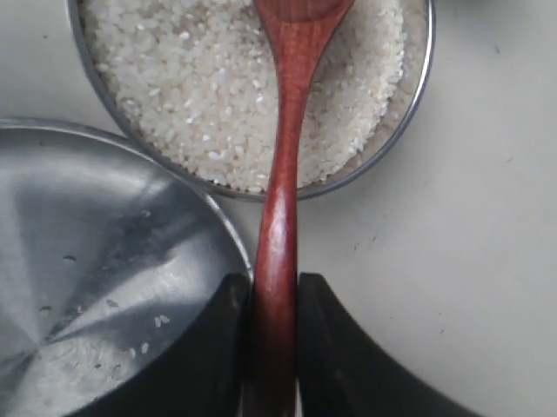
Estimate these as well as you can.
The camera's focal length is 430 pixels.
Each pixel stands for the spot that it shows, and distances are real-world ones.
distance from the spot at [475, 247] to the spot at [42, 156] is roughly 256 millimeters
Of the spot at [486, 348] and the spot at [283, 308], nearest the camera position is the spot at [283, 308].
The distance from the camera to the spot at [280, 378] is 97 millimeters.
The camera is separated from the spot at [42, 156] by 184 millimeters.
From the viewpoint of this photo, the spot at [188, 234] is 209 millimeters away.
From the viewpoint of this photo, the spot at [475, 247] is 284 millimeters away.
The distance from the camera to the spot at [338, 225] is 246 millimeters.
